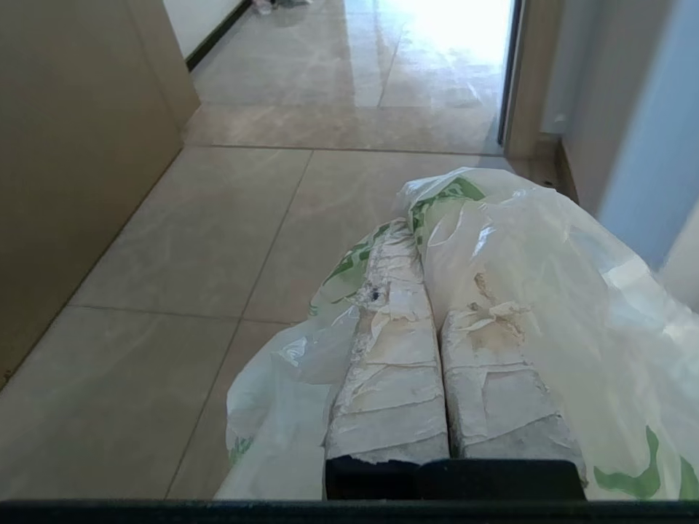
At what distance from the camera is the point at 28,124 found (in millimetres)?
955

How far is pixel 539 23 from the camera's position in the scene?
1020 millimetres

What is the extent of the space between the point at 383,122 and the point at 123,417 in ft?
3.461

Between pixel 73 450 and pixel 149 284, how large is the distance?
373mm

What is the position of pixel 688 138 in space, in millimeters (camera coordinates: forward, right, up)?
(567, 432, 158)

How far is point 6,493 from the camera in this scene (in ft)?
2.668

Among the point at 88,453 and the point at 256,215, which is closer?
the point at 88,453

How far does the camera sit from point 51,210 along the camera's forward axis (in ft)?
3.343

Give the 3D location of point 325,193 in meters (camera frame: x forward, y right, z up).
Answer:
(1.248, -0.060, 0.177)

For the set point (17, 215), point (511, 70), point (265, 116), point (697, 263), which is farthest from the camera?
point (265, 116)

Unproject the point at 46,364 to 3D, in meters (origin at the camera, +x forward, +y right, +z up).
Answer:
(0.968, -0.594, -0.203)

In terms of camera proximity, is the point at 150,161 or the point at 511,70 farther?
the point at 150,161

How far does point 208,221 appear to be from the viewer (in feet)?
4.002

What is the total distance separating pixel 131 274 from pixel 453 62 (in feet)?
4.262

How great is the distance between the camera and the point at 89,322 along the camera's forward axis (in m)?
1.034

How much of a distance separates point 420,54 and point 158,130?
3.283ft

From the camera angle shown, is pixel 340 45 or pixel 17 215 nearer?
pixel 17 215

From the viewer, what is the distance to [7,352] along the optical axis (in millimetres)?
941

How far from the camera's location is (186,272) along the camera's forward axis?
110.3 cm

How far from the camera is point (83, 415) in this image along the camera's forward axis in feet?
2.890

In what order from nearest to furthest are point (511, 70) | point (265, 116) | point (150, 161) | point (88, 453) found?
point (88, 453), point (511, 70), point (150, 161), point (265, 116)

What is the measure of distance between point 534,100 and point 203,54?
1.375m

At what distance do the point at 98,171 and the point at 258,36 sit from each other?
1185mm
